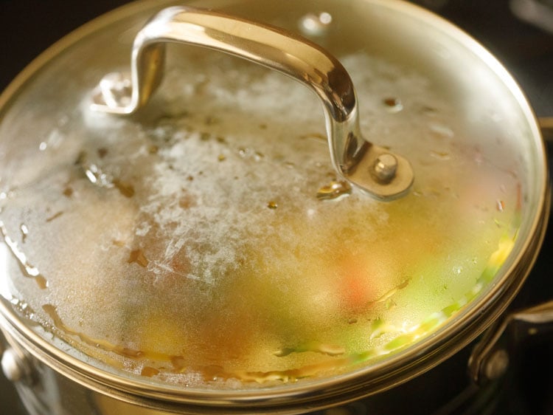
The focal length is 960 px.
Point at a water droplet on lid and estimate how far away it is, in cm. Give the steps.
Pixel: (334, 190)
Endpoints: (317, 195), (350, 186)
Apparent size = √((350 − 317)² + (195 − 186)²) = 34 px
True size ≈ 1.3 cm
Distance = focal length × true size ÷ apparent size = 960 × 1.3 ÷ 34 = 36.7 cm
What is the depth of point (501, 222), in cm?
36.2
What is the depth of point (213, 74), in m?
0.419
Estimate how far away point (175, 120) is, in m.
0.396
